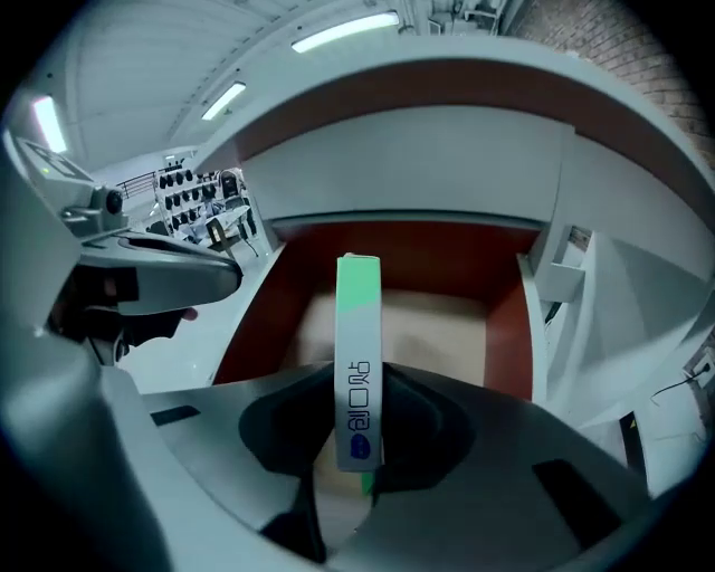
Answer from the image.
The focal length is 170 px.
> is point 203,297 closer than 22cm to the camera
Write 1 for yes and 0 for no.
1
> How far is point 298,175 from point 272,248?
11.9cm
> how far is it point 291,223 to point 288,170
7.4cm
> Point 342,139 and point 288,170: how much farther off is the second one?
3.3cm
